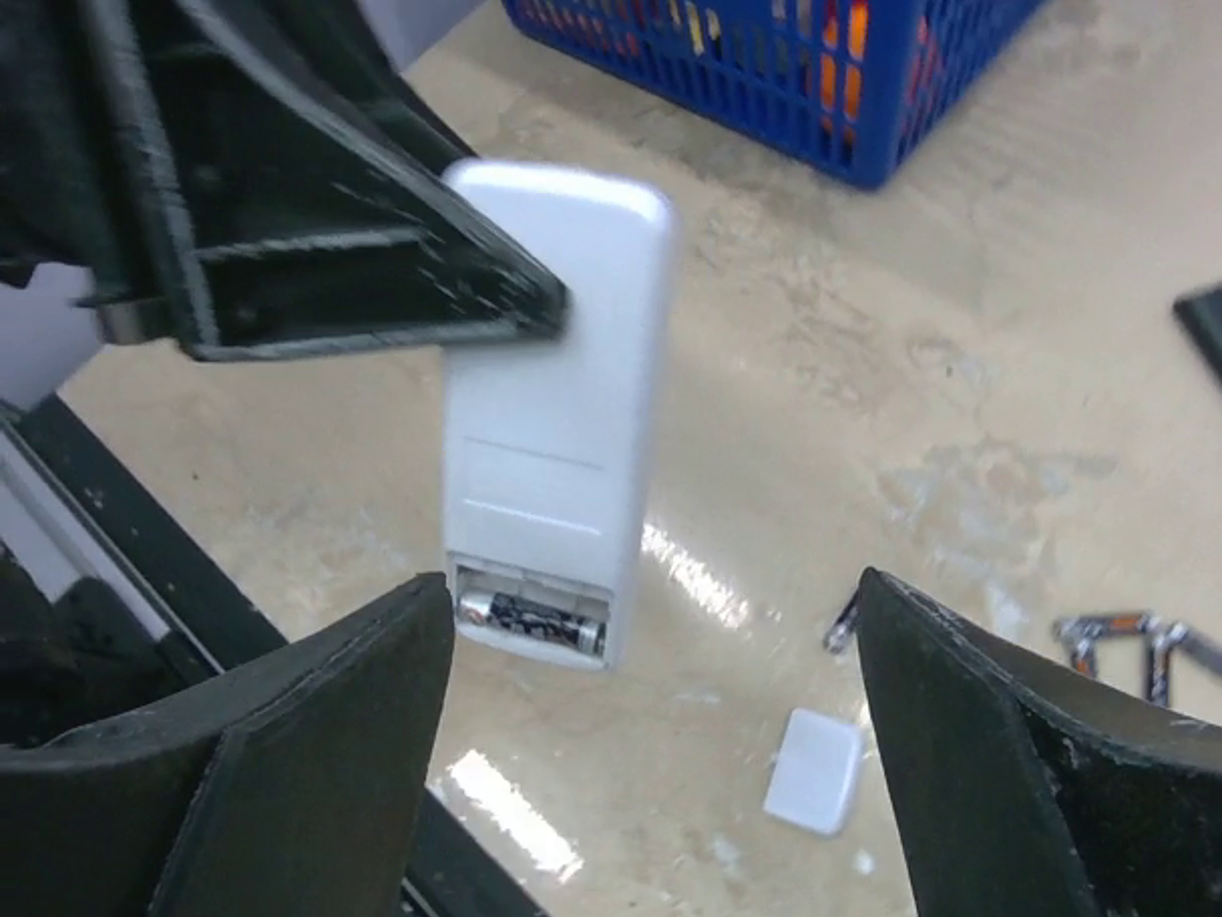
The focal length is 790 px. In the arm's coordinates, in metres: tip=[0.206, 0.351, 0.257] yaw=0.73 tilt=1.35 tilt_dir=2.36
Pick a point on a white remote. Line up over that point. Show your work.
White remote: pixel (553, 403)
Going straight down, the gripper lands at: (770, 767)
Offset right in the image ~ -0.027 m
Offset up in the image ~ 0.052 m
Image right, in the arm's axes = (cos(yaw), sin(yaw)) = (cos(0.73), sin(0.73)) = (0.745, 0.667)
Image up, in the arm's axes = (-sin(yaw), cos(yaw)) = (-0.667, 0.745)
Move = offset right * image right + offset up * image up = -0.027 * (0.745, 0.667) + 0.052 * (-0.667, 0.745) = (-0.055, 0.021) m
New position = tip + move = (0.206, 0.351) + (-0.055, 0.021) = (0.151, 0.372) m
Distance to move = sqrt((-0.055)**2 + 0.021**2) = 0.059 m
Lined up before moving (within 0.02 m)? 0.059 >= 0.02, so no
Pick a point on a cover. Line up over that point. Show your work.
Cover: pixel (819, 771)
Going straight down, the gripper lands at: (770, 767)
Offset right in the image ~ 0.021 m
Offset up in the image ~ -0.002 m
Image right, in the arm's axes = (cos(yaw), sin(yaw)) = (cos(0.73), sin(0.73)) = (0.745, 0.667)
Image up, in the arm's axes = (-sin(yaw), cos(yaw)) = (-0.667, 0.745)
Move = offset right * image right + offset up * image up = 0.021 * (0.745, 0.667) + (-0.002) * (-0.667, 0.745) = (0.017, 0.013) m
New position = tip + move = (0.206, 0.351) + (0.017, 0.013) = (0.223, 0.364) m
Distance to move = sqrt(0.017**2 + 0.013**2) = 0.021 m
Lined up before moving (within 0.02 m)? 0.021 >= 0.02, so no
